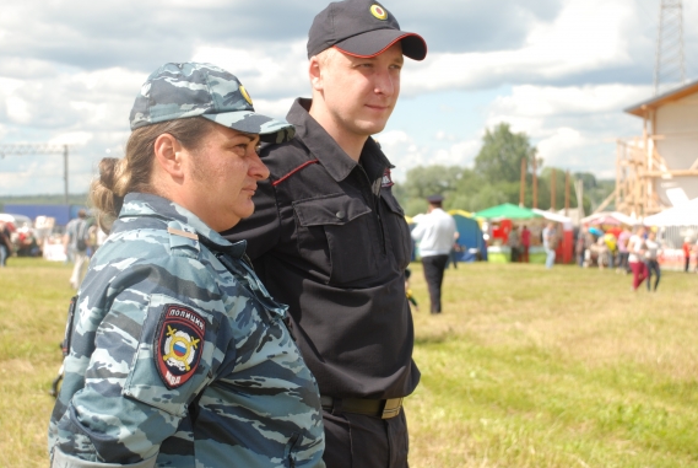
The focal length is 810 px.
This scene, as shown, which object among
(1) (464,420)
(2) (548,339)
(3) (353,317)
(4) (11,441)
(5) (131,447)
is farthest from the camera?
(2) (548,339)

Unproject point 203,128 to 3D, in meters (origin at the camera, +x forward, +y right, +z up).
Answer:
(1.88, -0.34, 0.25)

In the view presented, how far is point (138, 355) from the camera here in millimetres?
1578

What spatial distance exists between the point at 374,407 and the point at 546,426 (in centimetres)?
420

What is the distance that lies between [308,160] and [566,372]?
6846mm

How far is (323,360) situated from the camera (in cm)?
258

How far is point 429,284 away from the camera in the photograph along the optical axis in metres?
13.4

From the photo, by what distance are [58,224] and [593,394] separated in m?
51.0

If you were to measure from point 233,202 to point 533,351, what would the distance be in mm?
8533

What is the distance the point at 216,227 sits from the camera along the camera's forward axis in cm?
202

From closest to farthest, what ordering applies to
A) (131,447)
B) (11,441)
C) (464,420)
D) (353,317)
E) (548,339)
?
1. (131,447)
2. (353,317)
3. (11,441)
4. (464,420)
5. (548,339)

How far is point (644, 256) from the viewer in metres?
20.5

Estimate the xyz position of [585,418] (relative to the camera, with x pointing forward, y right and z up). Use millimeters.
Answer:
(6830, 1993, -1550)

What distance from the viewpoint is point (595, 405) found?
7.19 metres

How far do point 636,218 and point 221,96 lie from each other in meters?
37.9

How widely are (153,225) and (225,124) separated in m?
0.29

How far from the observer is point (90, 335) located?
167cm

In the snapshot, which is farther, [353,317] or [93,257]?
[353,317]

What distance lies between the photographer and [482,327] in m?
12.2

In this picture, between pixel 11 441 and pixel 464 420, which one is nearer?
pixel 11 441

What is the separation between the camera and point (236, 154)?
1.94 meters

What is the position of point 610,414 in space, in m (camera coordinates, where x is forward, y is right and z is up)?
(6.89, 2.22, -1.53)

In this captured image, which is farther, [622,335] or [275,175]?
[622,335]
